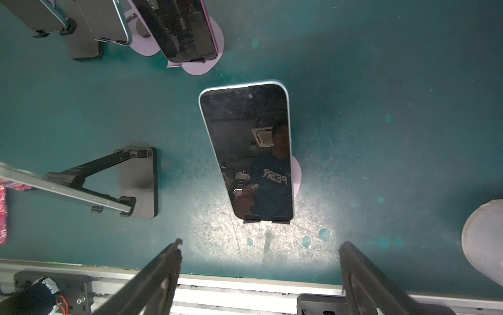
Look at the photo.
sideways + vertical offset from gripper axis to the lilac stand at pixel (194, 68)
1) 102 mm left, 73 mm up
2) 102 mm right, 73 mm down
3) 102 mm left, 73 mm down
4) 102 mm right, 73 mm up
1
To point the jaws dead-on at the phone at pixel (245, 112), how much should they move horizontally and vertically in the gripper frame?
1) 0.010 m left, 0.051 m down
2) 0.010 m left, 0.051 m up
2
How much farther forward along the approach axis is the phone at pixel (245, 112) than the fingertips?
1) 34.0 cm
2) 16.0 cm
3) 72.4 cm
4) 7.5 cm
4
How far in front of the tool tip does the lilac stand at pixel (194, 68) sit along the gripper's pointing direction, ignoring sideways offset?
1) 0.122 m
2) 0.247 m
2
